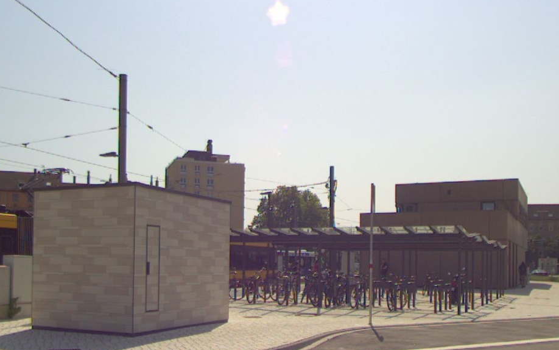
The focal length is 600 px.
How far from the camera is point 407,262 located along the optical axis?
37710 mm

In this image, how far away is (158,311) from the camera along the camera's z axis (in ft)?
39.8

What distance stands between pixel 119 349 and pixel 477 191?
40.3 m

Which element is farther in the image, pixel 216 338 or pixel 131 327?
pixel 131 327

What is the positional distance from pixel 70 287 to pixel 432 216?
2901cm

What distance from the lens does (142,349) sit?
8.99 m

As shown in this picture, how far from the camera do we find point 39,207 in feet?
41.0

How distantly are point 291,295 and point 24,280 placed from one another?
932cm

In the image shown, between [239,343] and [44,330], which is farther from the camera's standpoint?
[44,330]

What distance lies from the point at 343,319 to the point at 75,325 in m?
6.00

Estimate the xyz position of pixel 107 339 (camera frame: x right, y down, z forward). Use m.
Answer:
(-3.07, 2.81, 10.37)

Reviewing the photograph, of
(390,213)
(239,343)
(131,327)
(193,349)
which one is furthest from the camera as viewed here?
(390,213)

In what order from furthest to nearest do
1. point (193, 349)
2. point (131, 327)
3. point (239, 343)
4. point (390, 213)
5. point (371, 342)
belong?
point (390, 213)
point (131, 327)
point (371, 342)
point (239, 343)
point (193, 349)

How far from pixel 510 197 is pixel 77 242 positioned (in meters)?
38.5

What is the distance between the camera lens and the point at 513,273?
4285 centimetres

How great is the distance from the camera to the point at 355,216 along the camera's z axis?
39332 mm

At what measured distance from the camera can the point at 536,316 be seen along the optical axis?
49.8 feet

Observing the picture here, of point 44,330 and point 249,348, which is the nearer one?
point 249,348

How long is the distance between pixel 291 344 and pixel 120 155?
10.9m

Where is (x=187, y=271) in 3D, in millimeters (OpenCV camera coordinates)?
(-2062, 2045, 13212)

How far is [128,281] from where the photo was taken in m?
11.4

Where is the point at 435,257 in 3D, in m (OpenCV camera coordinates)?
(9.69, 4.94, 37.03)

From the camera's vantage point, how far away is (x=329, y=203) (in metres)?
36.2
